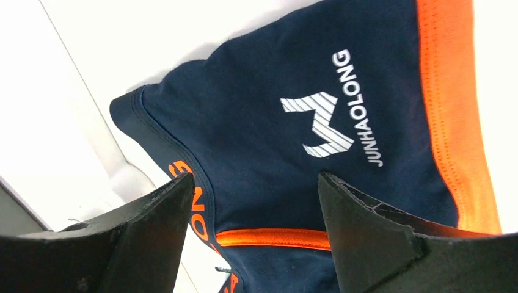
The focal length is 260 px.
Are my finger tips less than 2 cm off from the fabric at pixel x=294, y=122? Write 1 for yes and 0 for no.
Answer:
0
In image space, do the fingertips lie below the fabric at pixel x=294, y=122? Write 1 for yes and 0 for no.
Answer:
1
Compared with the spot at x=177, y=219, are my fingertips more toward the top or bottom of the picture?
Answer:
top
